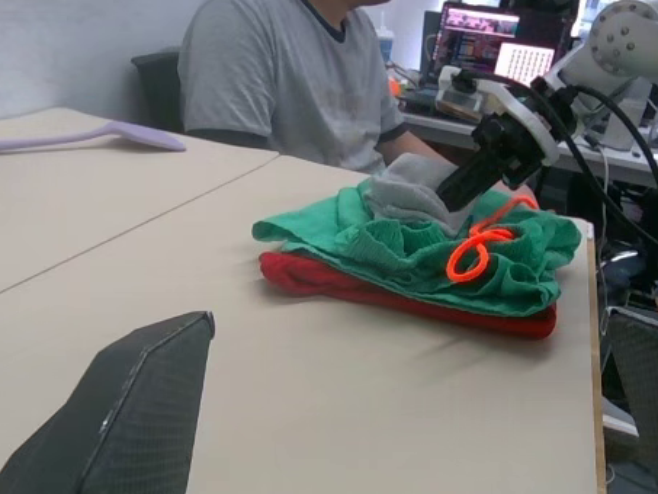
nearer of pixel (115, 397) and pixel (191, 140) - Pixel (115, 397).
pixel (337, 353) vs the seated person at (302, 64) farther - The seated person at (302, 64).
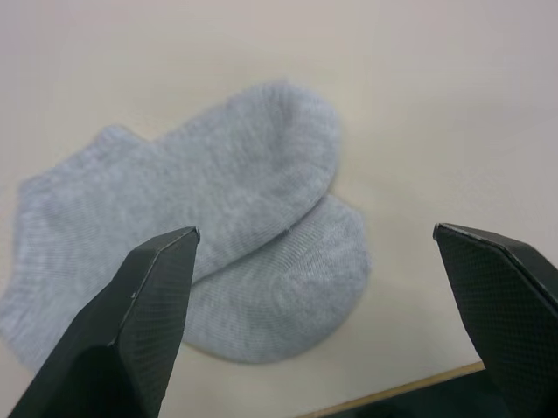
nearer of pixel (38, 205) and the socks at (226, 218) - The socks at (226, 218).
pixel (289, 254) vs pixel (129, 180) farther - Pixel (129, 180).
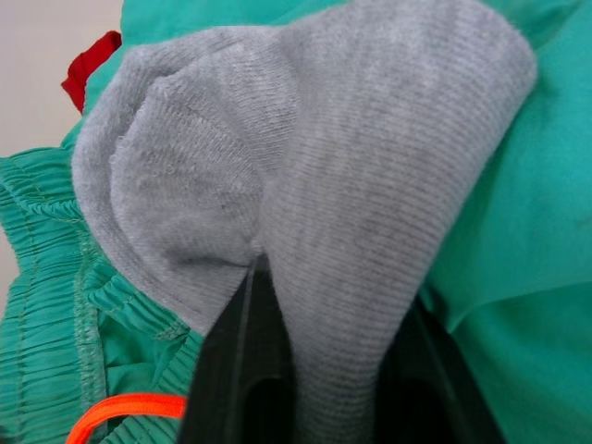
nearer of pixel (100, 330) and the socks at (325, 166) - The socks at (325, 166).
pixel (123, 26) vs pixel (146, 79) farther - Pixel (123, 26).
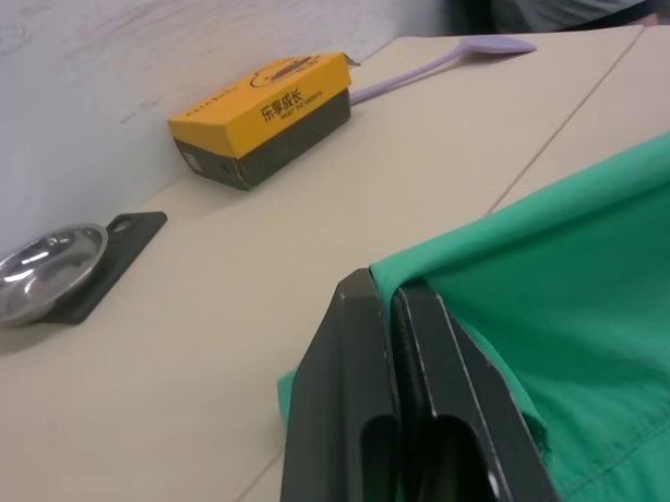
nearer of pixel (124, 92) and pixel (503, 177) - Pixel (503, 177).
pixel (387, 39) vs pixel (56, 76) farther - Pixel (387, 39).
